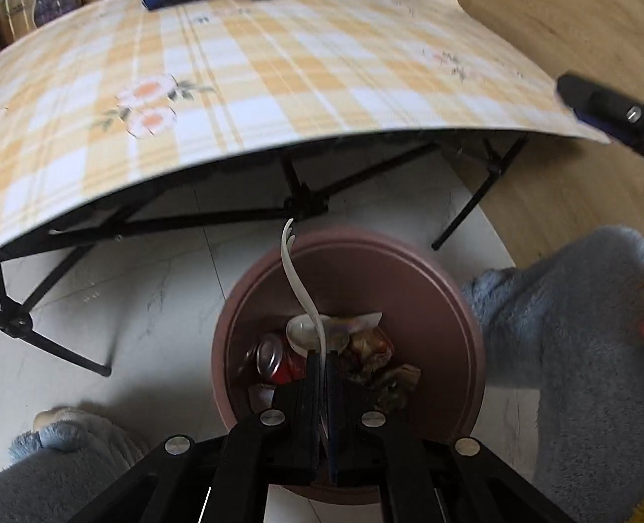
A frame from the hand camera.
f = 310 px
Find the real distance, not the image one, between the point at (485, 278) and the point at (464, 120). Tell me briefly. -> Roughly 26.5 cm.
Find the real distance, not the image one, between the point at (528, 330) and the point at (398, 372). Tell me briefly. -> Roughly 17.1 cm.
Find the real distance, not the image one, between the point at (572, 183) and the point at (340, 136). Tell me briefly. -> Roughly 74.2 cm.
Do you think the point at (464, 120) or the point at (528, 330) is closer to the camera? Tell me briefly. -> The point at (464, 120), by the look of it.
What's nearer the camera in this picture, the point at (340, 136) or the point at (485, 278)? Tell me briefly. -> Looks like the point at (340, 136).
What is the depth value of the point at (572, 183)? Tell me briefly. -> Estimated at 55.0 cm.
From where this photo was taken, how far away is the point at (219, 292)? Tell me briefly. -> It's roughly 59.6 cm from the lens.
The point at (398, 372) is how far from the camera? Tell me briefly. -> I'd estimate 36.2 cm.
